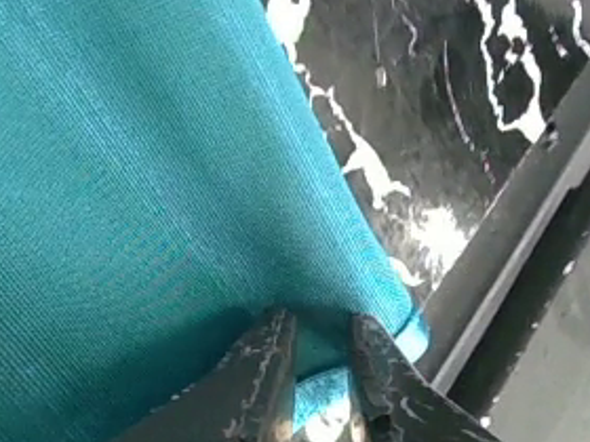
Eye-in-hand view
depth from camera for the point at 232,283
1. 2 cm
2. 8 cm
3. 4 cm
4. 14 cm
4.
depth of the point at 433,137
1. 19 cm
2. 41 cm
1.
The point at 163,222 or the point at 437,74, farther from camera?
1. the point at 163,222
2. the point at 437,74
2.
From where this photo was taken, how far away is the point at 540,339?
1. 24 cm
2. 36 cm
1.
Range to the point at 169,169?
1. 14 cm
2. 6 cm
1.
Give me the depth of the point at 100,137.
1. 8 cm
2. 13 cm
2.
